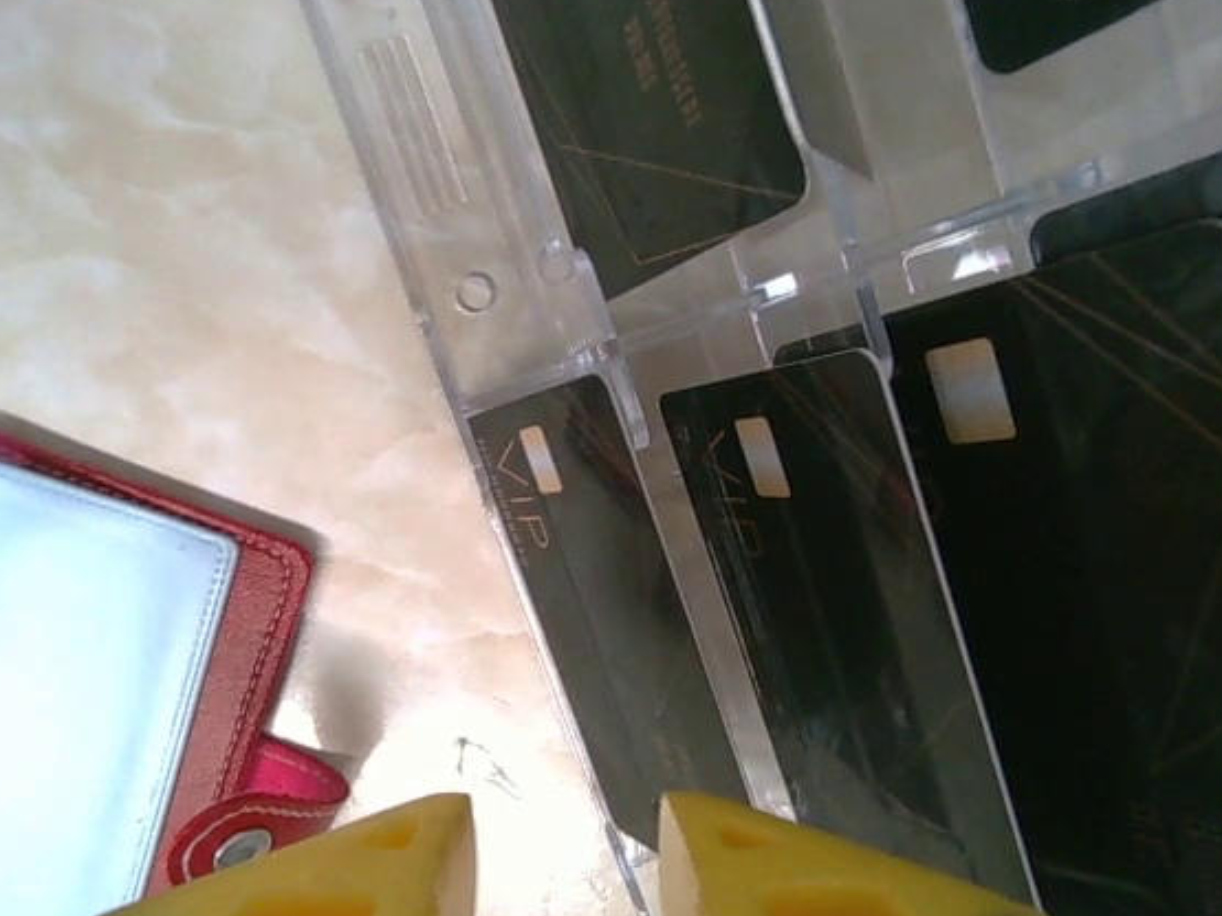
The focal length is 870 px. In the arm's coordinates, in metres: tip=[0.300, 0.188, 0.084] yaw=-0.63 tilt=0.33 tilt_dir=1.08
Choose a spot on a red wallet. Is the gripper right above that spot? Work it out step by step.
Red wallet: at (38, 584)
Going straight down, the gripper lands at: (583, 668)
Error right in the picture ≈ -0.108 m
Error up in the picture ≈ 0.011 m
Picture right, in the arm's axes = (cos(yaw), sin(yaw)) = (cos(-0.63), sin(-0.63)) = (0.808, -0.589)
Picture up, in the arm's axes = (-sin(yaw), cos(yaw)) = (0.589, 0.808)
Move = error right × picture right + error up × picture up = -0.108 × (0.808, -0.589) + 0.011 × (0.589, 0.808) = (-0.081, 0.073) m
New position = tip + move = (0.300, 0.188) + (-0.081, 0.073) = (0.219, 0.261) m
Distance to move = √((-0.081)² + 0.073²) = 0.109 m
Lined up (within 0.02 m)? 0.109 ≥ 0.02, so no
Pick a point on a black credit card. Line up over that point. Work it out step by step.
Black credit card: at (791, 454)
Going straight down, the gripper lands at: (583, 668)
Error right in the picture ≈ 0.026 m
Error up in the picture ≈ 0.040 m
Picture right, in the arm's axes = (cos(yaw), sin(yaw)) = (cos(-0.63), sin(-0.63)) = (0.808, -0.589)
Picture up, in the arm's axes = (-sin(yaw), cos(yaw)) = (0.589, 0.808)
Move = error right × picture right + error up × picture up = 0.026 × (0.808, -0.589) + 0.040 × (0.589, 0.808) = (0.045, 0.017) m
New position = tip + move = (0.300, 0.188) + (0.045, 0.017) = (0.345, 0.205) m
Distance to move = √(0.045² + 0.017²) = 0.048 m
Lined up before moving (within 0.02 m)? 0.048 ≥ 0.02, so no
